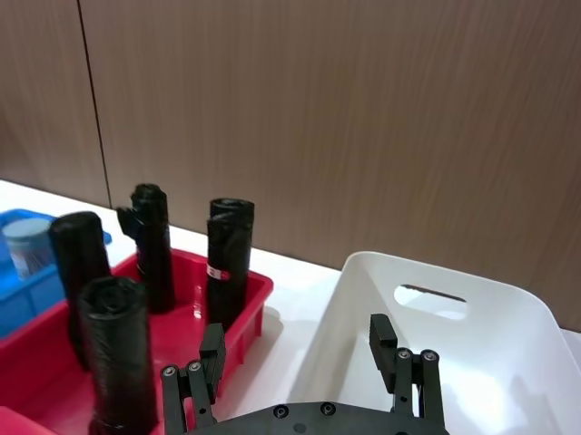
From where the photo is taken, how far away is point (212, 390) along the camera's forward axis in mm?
135

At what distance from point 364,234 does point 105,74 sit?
48.5 cm

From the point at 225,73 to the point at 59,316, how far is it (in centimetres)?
36.7

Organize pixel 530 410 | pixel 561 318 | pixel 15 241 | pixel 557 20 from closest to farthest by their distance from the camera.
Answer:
pixel 530 410 → pixel 557 20 → pixel 15 241 → pixel 561 318

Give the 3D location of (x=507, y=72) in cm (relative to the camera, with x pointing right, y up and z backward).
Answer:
(24.3, 16.2, -39.3)

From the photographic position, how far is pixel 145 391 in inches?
9.84

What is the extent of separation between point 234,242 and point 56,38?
49.9 centimetres

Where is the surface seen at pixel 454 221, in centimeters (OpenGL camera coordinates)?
(22.3, -0.5, -47.9)

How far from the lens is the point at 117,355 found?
0.726 ft

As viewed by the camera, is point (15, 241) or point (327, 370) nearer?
point (327, 370)

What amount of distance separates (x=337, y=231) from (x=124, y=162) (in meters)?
0.395

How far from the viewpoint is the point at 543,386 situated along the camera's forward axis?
0.305m

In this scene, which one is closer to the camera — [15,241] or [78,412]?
[78,412]

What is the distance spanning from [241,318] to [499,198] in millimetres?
350

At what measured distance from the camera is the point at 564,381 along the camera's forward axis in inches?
11.13

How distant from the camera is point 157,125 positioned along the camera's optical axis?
580 mm

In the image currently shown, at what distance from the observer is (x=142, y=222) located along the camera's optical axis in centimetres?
38.4

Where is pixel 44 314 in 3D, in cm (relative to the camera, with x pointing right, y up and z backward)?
(-22.8, -9.1, -33.1)

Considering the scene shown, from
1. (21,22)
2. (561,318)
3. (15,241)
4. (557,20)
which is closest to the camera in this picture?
(557,20)

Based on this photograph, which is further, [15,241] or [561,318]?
[561,318]

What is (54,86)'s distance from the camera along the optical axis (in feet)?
2.019

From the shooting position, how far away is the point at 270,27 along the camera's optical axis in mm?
461

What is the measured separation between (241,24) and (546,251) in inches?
19.44
